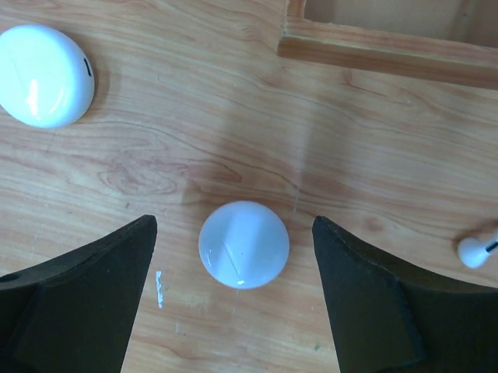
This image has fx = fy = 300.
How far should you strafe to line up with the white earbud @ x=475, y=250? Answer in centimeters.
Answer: Best guess: 13.1cm right.
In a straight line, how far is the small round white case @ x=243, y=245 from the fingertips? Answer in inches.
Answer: Around 0.6in, I'd say.
